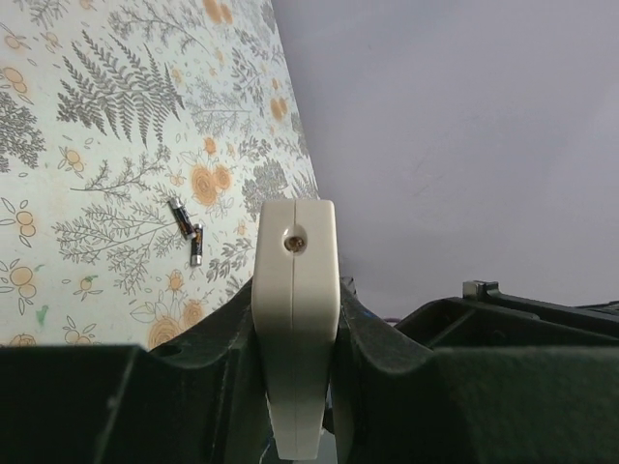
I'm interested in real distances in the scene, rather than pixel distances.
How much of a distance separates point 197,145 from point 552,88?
596 mm

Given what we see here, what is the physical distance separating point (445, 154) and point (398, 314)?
1.120 feet

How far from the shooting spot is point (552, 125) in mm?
641

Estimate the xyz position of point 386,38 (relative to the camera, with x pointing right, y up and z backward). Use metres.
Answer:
(0.159, 0.371, -0.707)

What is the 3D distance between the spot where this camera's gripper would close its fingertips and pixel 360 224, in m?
0.659

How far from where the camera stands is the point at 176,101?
39.7 centimetres

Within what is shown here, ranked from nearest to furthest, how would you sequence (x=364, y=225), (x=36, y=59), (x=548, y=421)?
(x=548, y=421) < (x=36, y=59) < (x=364, y=225)

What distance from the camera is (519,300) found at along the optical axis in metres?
0.184

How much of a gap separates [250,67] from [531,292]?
0.639 meters

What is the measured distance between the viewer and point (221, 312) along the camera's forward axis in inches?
3.95

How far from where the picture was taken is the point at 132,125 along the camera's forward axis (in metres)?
0.335

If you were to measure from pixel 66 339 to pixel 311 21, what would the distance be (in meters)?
0.725

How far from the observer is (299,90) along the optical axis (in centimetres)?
78.2

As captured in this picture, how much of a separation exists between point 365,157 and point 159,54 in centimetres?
46.7

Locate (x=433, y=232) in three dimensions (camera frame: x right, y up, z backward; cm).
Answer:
(26.0, 0.6, -74.8)

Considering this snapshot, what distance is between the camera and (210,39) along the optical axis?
1.594ft

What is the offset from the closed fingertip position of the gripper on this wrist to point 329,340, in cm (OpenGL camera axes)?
(0.8, -0.7, 5.9)

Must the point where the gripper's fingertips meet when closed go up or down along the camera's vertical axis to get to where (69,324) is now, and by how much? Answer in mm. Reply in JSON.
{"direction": "down", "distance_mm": 41}

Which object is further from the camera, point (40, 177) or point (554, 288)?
point (554, 288)

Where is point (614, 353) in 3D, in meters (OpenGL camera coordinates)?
(0.029, -0.011, -0.034)

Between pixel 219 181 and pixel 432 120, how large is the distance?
45.8 centimetres

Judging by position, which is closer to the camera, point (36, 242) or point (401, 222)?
point (36, 242)

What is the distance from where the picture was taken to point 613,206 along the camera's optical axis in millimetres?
634

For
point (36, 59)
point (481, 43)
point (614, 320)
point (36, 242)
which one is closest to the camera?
point (614, 320)

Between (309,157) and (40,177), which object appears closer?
(40,177)

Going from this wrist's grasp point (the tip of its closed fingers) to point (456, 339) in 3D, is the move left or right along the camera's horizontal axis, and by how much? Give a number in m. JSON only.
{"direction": "right", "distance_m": 0.073}

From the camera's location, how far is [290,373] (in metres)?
0.103
